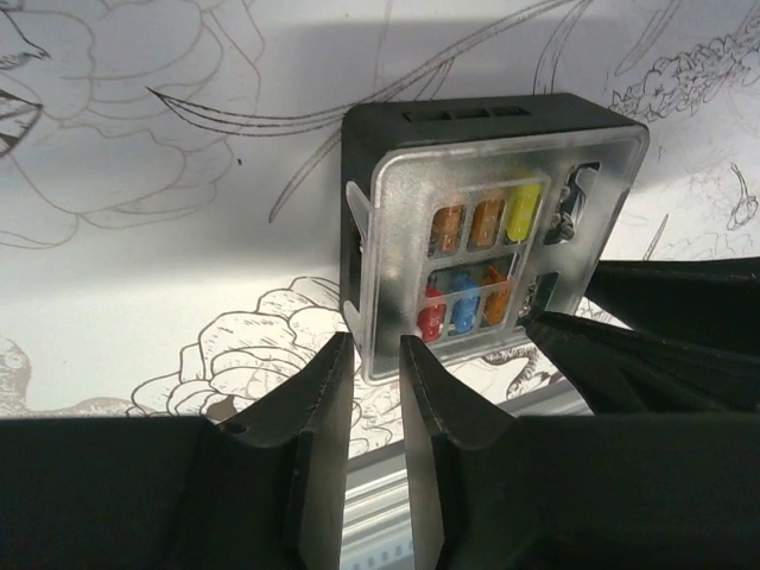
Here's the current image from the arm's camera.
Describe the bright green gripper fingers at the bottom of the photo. The gripper fingers at the bottom are black, not bright green.
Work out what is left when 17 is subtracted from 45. 28
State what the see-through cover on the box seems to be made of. Clear plastic
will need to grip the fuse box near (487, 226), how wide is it 3.5 in
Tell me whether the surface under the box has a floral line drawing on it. Yes, the pale surface is decorated with line-drawn flowers and leaves.
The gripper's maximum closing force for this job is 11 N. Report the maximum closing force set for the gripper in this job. The maximum closing force is set to 11 N.
